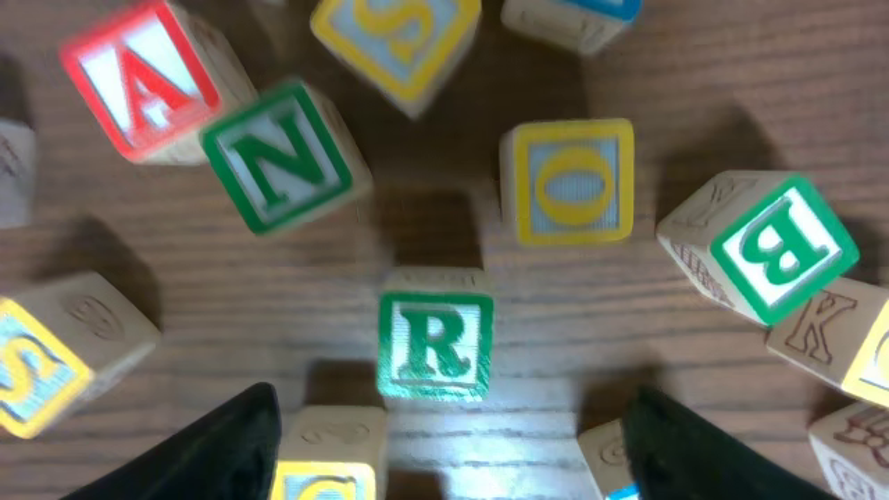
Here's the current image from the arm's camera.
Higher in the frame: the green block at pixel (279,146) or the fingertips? the green block at pixel (279,146)
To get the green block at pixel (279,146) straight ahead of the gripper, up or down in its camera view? up
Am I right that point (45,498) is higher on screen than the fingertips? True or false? false
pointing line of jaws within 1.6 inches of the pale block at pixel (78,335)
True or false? false
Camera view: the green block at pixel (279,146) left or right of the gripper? left
